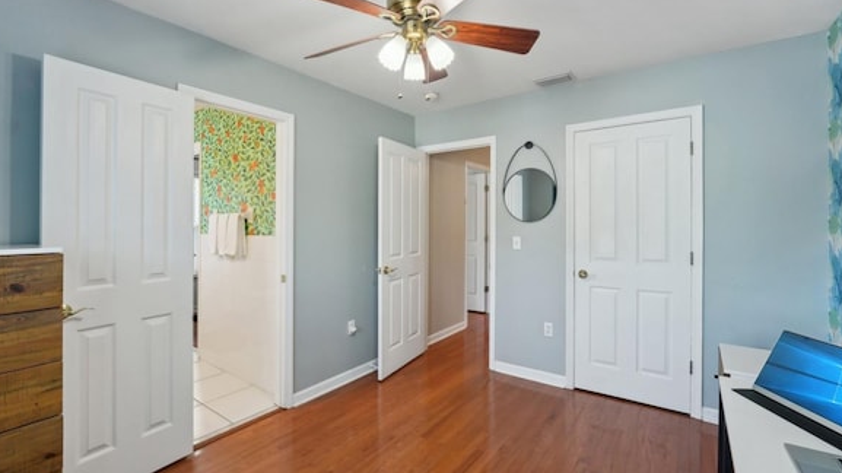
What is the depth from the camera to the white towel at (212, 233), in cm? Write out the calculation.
Opposite edges: (213, 212), (212, 254)
Actual size across the line of sight ≈ 37.8 cm
Size in pixels = √((213 - 212)² + (254 - 212)²) = 42 px
Focal length ≈ 390 px
Depth = focal length · actual size / size in pixels = 390 · 37.8 / 42 = 351.0 cm
